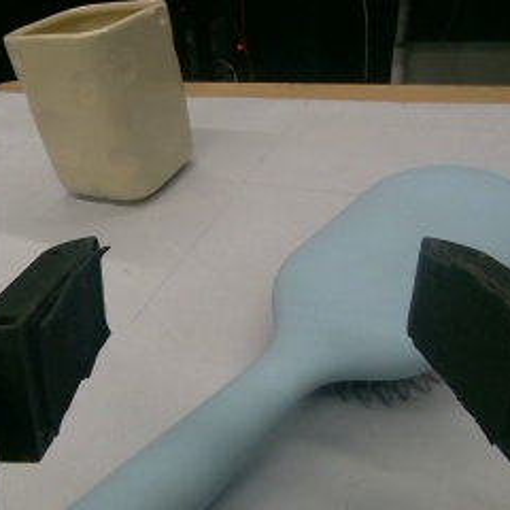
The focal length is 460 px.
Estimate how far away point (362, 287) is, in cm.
16.4
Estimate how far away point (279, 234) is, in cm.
25.8
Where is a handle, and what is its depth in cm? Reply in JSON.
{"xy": [175, 474], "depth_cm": 13.3}
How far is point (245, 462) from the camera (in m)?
0.14
